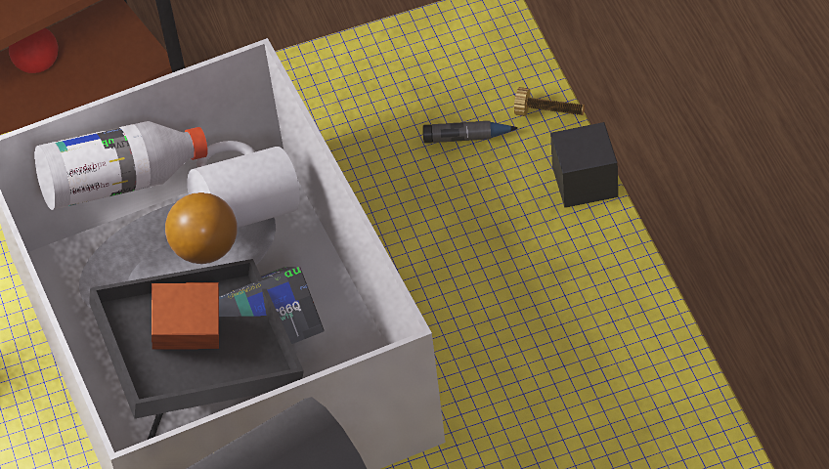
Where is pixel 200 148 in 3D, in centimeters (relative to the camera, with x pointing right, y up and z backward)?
(-20.5, 8.3, -242.5)

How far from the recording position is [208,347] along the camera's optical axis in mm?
2287

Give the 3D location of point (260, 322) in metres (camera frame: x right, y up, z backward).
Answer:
(-0.142, -0.081, -2.328)

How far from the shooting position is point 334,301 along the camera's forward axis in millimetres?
2462

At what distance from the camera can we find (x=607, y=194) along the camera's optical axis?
2513 mm

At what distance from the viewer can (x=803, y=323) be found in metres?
3.423

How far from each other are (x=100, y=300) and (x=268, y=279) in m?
0.155

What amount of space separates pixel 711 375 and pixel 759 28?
4.861 ft

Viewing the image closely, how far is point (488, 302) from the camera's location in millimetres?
2450

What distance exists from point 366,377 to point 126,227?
0.398 m

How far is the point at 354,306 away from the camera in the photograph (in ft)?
8.059

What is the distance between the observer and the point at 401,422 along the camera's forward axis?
2299mm

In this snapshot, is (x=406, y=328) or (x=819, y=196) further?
(x=819, y=196)

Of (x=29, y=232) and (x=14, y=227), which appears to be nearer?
(x=14, y=227)

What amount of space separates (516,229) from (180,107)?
1.154 ft

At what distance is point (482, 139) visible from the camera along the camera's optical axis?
2.575 metres

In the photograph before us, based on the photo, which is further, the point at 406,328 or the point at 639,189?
the point at 639,189
